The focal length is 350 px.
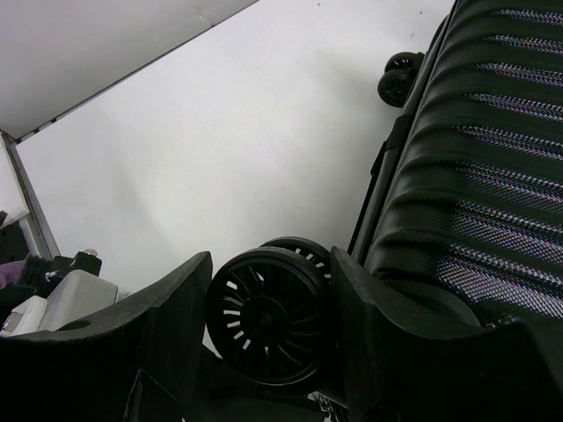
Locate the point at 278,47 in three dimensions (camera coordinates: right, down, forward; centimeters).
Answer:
(-0.7, -24.1, 50.2)

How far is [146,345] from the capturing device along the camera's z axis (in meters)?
0.079

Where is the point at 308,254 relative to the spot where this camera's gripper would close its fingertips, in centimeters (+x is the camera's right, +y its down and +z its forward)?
(1.6, -0.1, 0.3)

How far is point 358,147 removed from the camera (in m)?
0.409

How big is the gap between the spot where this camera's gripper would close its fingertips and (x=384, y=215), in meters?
0.096

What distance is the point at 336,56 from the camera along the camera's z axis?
47.7 centimetres

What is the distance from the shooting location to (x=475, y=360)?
0.043 meters

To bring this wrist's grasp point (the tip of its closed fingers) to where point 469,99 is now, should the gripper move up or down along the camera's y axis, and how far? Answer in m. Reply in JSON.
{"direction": "up", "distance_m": 0.084}

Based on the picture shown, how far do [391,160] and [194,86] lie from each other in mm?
331

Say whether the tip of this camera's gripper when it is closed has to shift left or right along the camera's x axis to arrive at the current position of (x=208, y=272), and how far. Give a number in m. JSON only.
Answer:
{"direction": "left", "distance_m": 0.025}

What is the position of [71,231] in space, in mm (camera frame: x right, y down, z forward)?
(-259, 22, 423)

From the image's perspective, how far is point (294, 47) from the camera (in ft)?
1.633

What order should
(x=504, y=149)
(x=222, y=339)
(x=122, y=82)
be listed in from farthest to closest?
(x=122, y=82), (x=504, y=149), (x=222, y=339)

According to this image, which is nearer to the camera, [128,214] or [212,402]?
[212,402]

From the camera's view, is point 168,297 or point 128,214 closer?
point 168,297

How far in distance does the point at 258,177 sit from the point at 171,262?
0.138 m

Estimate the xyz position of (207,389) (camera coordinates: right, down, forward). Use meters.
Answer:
(-0.039, 0.090, 0.176)

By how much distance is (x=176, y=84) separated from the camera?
502mm

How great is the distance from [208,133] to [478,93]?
0.334 metres

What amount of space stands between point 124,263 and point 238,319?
30.7 cm

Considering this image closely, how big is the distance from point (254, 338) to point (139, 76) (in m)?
0.511

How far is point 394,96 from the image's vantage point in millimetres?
381

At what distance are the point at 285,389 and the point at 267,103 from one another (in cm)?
39.1

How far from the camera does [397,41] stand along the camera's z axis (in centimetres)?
47.2

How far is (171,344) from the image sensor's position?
9.5 cm

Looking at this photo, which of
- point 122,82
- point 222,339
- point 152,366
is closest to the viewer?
point 152,366

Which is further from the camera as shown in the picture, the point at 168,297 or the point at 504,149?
the point at 504,149
